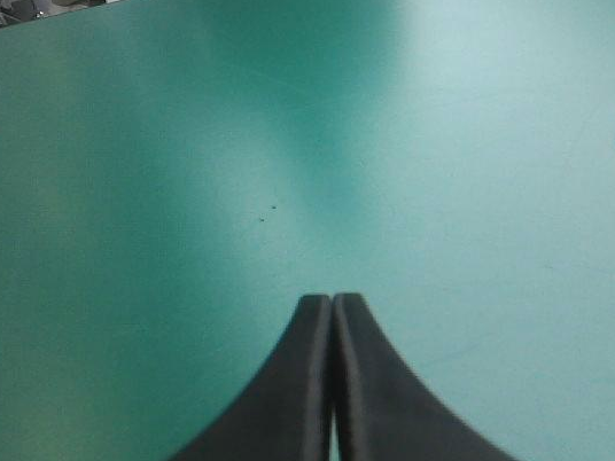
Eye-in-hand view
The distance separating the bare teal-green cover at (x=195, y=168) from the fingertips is 0.327 m.
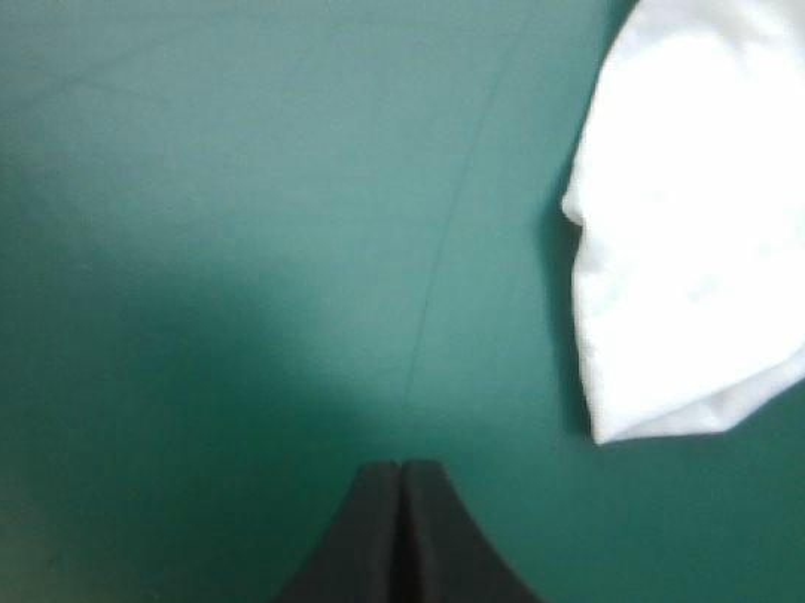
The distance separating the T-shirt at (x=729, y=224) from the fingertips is 0.111 m.
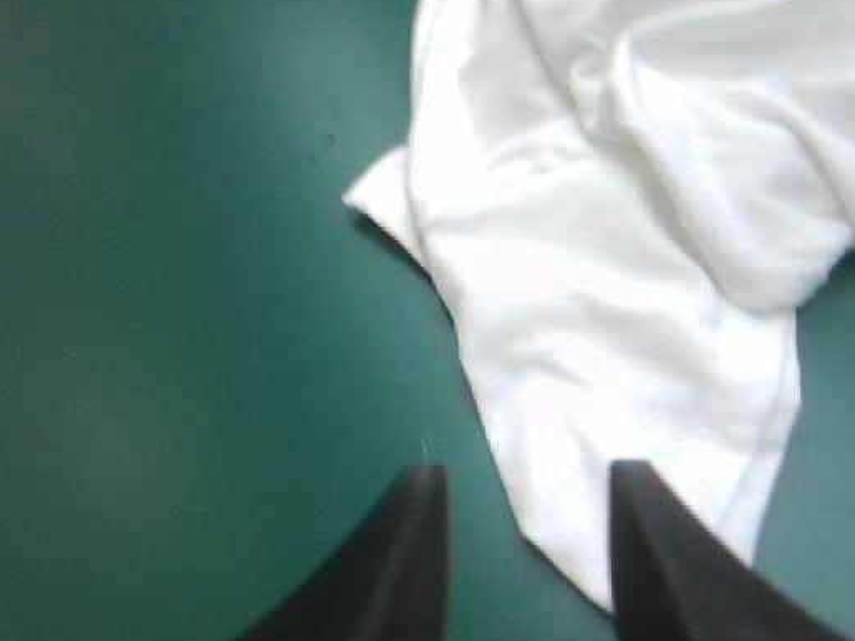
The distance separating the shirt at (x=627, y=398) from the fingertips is 0.143 m.
